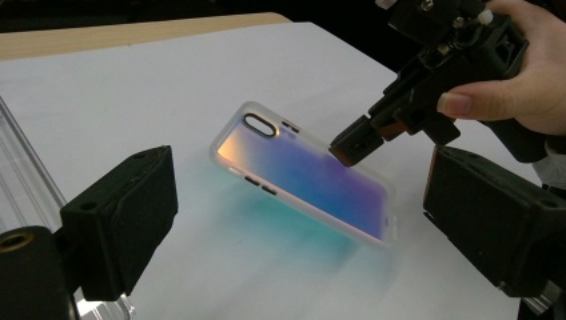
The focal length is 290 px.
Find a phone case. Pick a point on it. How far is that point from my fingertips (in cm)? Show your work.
Where the fingertips would meet: at (308, 165), depth ≈ 11.2 cm
Phone case: at (266, 150), depth ≈ 22.4 cm
Ahead = object depth − fingertip depth = 22.4 − 11.2 = 11.2 cm
Right of the fingertips ≈ -2.3 cm
Down from the fingertips ≈ -1.0 cm
Total distance = √(ahead² + right² + down²) = √(11.2² + (-2.3)² + (-1.0)²) = 11.5 cm
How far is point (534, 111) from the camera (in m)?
0.166
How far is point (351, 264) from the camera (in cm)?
23.8
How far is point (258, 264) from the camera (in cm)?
21.6
